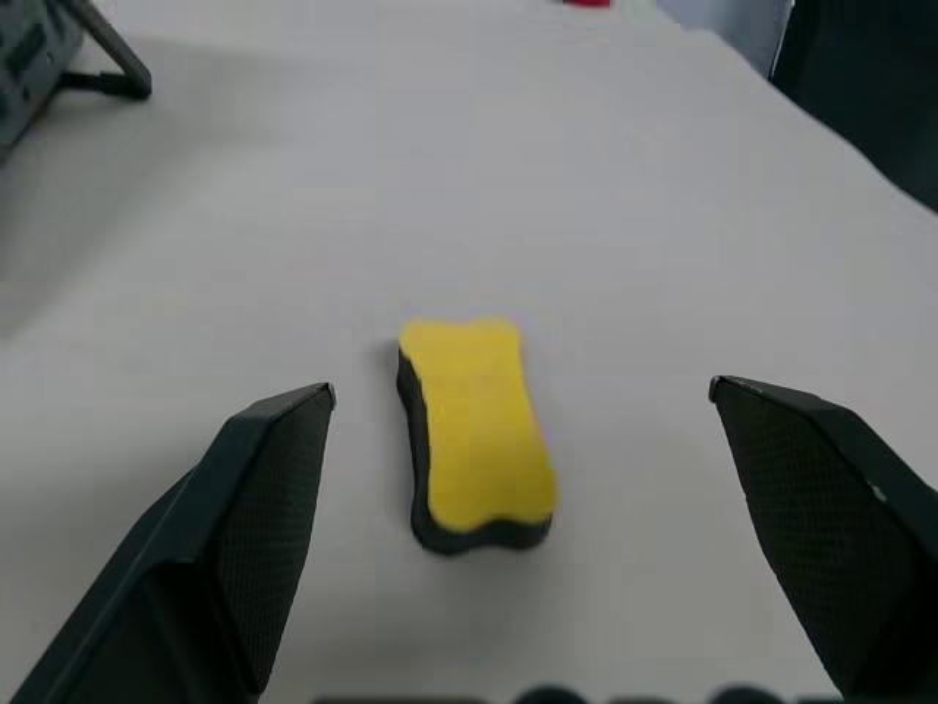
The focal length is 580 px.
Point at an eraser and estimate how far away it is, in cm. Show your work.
Pixel: (484, 475)
Opposite edges: (410, 440), (537, 427)
Size in the image = √((537 - 410)² + (440 - 427)²) = 128 px
Real size ≈ 3.5 cm
Distance from the camera = focal length · real size / size in the image = 580 · 3.5 / 128 = 15.9 cm
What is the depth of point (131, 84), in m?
0.255
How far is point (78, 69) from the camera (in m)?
0.253
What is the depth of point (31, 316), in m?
0.173
